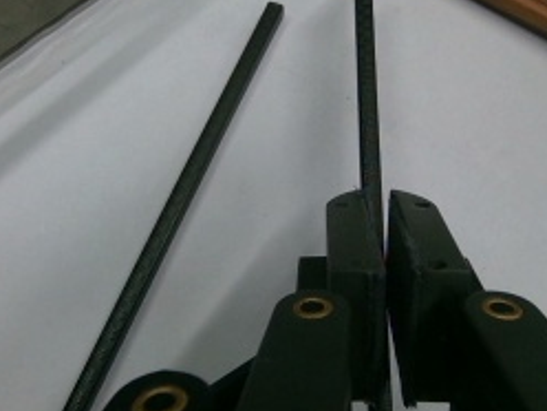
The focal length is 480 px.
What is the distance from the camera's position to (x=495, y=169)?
0.495 feet

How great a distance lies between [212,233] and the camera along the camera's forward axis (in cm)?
14.1

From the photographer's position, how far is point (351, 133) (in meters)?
0.157

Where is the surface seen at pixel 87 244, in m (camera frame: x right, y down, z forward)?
(-0.051, 0.011, 0.139)

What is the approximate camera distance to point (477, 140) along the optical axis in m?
0.156

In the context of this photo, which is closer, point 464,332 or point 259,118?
point 464,332

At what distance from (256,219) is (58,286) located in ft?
0.179

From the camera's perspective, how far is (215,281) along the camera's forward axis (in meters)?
0.134

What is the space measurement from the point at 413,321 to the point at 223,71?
0.121 metres

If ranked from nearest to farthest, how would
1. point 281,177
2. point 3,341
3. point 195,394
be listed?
point 195,394 < point 3,341 < point 281,177

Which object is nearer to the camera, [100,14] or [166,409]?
[166,409]

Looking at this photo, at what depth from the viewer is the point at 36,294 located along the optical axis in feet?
0.434

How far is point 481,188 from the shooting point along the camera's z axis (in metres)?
0.148

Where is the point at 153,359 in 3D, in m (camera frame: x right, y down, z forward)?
(-0.029, 0.038, 0.125)

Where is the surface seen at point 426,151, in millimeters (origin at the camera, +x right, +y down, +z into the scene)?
(51, -18, 154)

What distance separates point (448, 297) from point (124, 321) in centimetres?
8.6

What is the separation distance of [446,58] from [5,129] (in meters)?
0.151

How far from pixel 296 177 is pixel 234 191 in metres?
0.019

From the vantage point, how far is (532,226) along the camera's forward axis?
0.463ft

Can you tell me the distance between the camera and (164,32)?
17.7 centimetres

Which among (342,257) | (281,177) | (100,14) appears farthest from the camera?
(100,14)

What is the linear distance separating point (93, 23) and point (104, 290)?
10.1 centimetres

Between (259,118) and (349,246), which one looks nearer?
(349,246)
